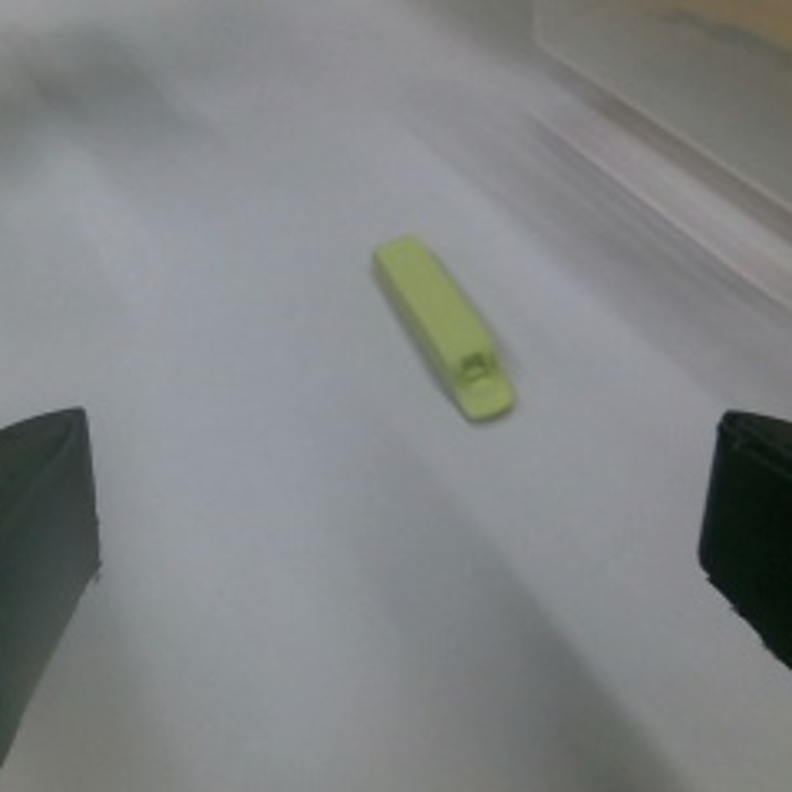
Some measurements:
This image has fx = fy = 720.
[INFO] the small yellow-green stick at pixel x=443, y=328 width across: 1.8 centimeters.
